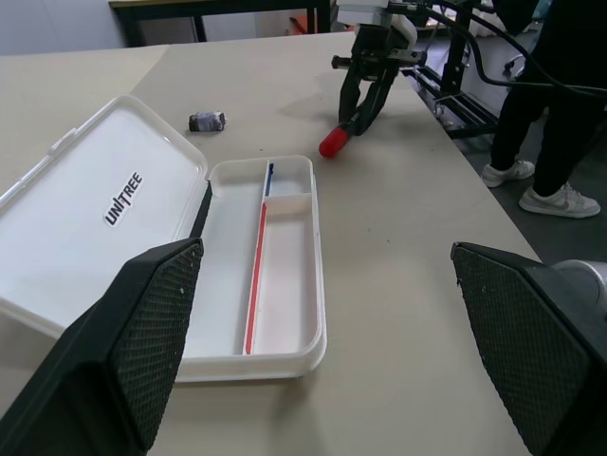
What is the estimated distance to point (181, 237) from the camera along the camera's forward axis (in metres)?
0.25

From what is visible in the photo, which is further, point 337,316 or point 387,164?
point 387,164

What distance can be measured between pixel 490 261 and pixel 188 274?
0.234ft

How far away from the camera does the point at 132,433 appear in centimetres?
6.4

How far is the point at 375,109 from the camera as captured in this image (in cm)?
36.7

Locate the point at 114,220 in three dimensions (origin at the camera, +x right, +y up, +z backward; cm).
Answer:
(-10.8, 0.4, -21.6)

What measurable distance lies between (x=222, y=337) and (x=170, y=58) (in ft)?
1.98

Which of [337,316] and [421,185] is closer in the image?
[337,316]

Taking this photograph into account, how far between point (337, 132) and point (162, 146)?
0.16 m

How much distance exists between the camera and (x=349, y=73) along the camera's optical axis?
37.7 cm

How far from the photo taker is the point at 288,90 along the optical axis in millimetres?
496

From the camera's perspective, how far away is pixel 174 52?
2.213ft

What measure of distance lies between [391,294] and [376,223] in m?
0.07

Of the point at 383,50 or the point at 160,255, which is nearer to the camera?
the point at 160,255

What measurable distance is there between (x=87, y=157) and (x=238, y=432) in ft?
0.58

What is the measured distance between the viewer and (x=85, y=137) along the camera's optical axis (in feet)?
0.75

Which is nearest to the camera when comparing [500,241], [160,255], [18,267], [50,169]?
[160,255]

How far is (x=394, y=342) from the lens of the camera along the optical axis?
19.5cm

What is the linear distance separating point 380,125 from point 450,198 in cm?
13.9

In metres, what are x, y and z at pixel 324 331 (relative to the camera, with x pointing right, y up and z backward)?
(0.013, -0.053, -0.193)

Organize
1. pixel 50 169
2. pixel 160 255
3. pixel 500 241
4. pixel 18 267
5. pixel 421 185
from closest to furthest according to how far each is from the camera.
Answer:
1. pixel 160 255
2. pixel 18 267
3. pixel 50 169
4. pixel 500 241
5. pixel 421 185

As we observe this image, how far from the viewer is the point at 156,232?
238 millimetres

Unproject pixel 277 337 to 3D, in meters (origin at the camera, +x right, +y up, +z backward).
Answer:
(-0.012, -0.057, -0.196)
